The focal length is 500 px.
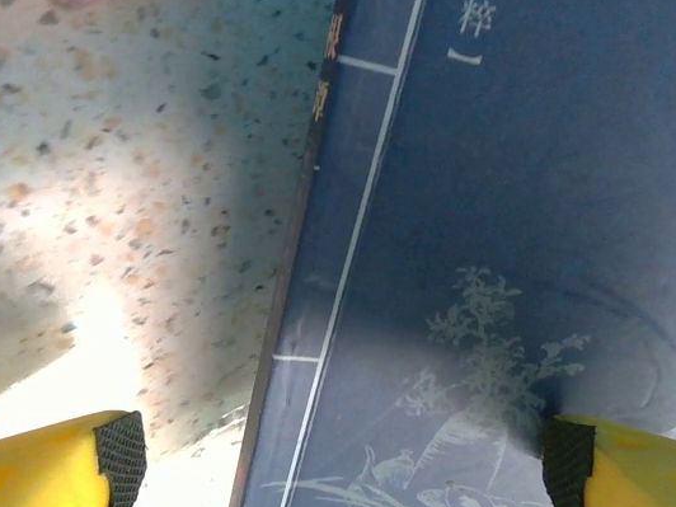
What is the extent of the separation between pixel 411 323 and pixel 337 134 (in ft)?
0.113

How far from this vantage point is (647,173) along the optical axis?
0.245 ft

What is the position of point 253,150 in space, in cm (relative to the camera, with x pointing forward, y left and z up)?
(11.8, 2.0, 2.4)

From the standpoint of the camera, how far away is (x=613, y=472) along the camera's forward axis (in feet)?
0.231

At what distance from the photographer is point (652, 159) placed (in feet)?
0.242

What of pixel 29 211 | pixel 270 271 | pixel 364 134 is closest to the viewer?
pixel 364 134

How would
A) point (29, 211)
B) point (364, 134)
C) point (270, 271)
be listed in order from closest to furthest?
point (364, 134) → point (29, 211) → point (270, 271)

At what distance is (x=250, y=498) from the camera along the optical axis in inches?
3.90

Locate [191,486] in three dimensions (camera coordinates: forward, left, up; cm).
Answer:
(13.7, 4.1, -6.5)

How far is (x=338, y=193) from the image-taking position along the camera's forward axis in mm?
71

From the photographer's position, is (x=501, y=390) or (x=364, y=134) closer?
(x=364, y=134)

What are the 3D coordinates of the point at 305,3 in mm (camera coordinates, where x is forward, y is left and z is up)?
(115, 8, 58)

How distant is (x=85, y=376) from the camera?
0.107 metres

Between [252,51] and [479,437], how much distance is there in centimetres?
9.4

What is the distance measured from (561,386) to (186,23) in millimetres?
101

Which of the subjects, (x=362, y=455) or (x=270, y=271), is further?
(x=270, y=271)

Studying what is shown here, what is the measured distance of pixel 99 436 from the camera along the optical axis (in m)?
0.078

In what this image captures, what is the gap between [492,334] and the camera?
0.280 feet

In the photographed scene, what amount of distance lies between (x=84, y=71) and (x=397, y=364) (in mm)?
77

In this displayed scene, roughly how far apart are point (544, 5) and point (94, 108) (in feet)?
0.256

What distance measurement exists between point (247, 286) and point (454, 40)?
8.4 centimetres

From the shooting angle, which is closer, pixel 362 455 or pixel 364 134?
pixel 364 134

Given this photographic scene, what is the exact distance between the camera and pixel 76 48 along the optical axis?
0.087 metres
